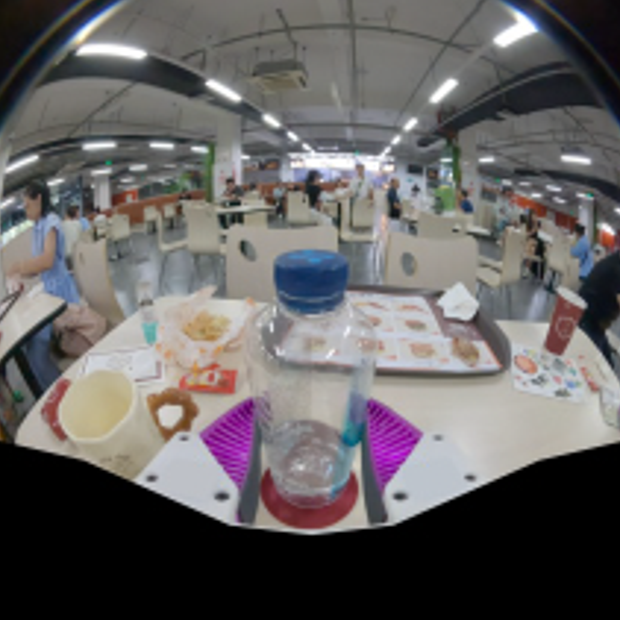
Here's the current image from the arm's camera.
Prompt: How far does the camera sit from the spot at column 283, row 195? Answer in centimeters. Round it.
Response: 599 centimeters

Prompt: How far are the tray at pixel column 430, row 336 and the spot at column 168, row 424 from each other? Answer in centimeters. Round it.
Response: 42 centimeters

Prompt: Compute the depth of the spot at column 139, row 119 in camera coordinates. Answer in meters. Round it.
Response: 3.43 meters

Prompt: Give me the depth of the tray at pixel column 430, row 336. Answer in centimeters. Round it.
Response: 41 centimeters

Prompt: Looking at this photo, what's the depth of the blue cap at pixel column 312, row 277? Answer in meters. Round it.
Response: 0.09 meters

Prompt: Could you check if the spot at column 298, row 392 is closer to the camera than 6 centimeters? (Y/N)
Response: N

